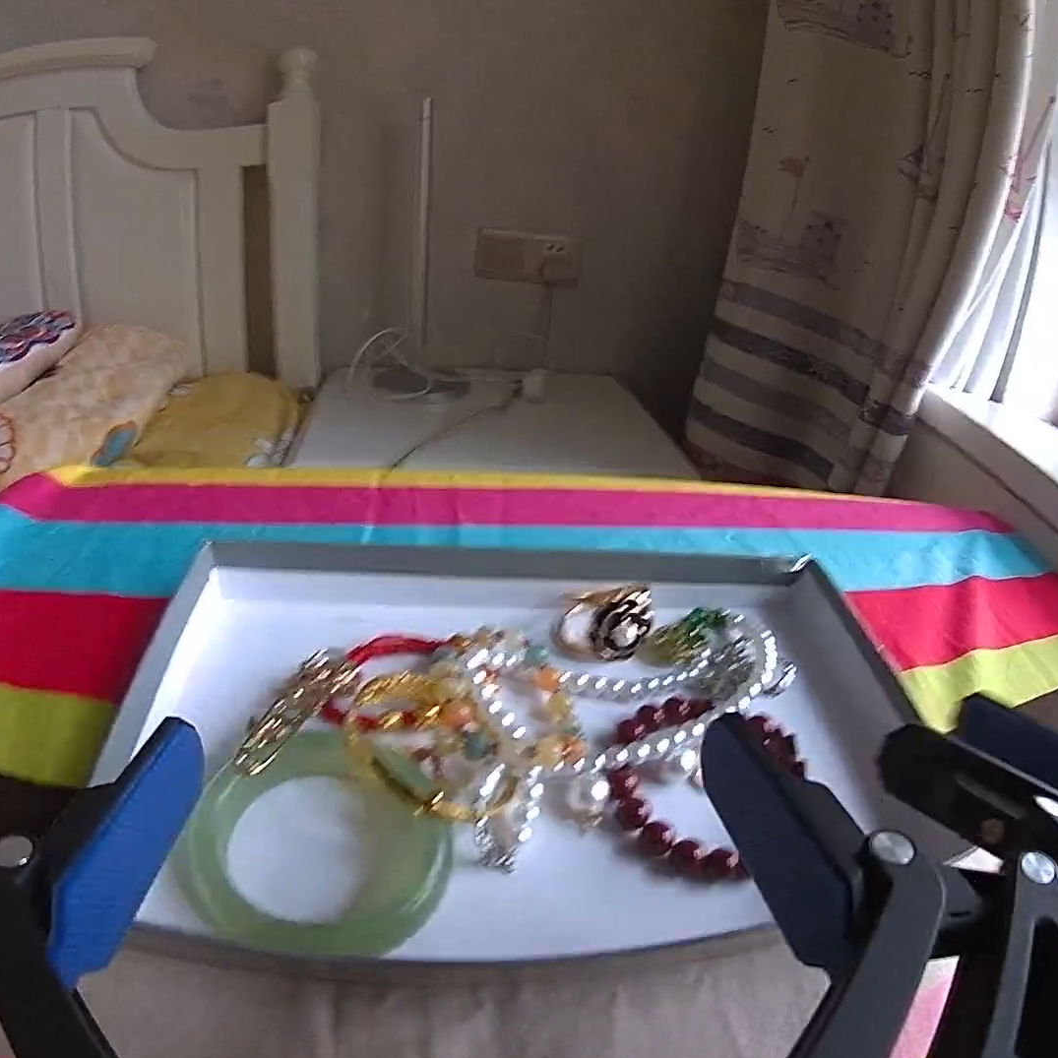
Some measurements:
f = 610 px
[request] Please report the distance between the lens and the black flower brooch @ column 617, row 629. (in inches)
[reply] 9.3 inches
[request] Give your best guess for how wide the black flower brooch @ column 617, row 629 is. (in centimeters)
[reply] 2.9 centimeters
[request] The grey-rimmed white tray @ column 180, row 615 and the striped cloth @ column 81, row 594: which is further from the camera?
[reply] the striped cloth
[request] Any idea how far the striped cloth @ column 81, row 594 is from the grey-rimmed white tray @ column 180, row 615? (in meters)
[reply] 0.090 meters
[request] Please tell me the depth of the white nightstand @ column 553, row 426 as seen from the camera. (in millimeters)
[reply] 817 millimeters
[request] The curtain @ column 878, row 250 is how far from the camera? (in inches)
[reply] 21.7 inches
